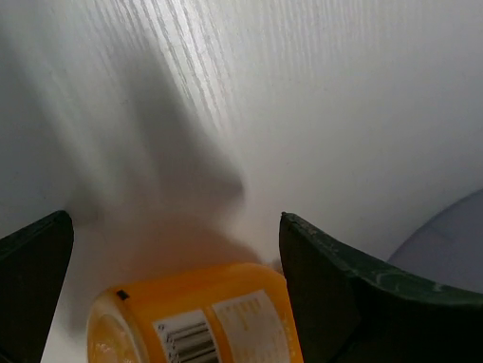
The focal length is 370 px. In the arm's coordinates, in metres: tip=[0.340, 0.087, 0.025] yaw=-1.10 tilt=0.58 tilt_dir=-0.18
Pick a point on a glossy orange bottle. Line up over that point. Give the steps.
Glossy orange bottle: pixel (204, 336)
Where the gripper would land: (163, 205)
Gap right in the picture ≈ -0.002 m
Gap up in the picture ≈ -0.027 m
Picture right, in the arm's axes = (cos(yaw), sin(yaw)) = (cos(-1.10), sin(-1.10)) = (0.454, -0.891)
Picture up, in the arm's axes = (-sin(yaw), cos(yaw)) = (0.891, 0.454)
Move = gap right × picture right + gap up × picture up = -0.002 × (0.454, -0.891) + (-0.027) × (0.891, 0.454) = (-0.025, -0.010) m
Goal = tip + move = (0.340, 0.087) + (-0.025, -0.010) = (0.315, 0.077) m
Length of the move = √((-0.025)² + (-0.010)²) = 0.027 m
Lined up to begin with (within 0.02 m)? 0.027 ≥ 0.02, so no
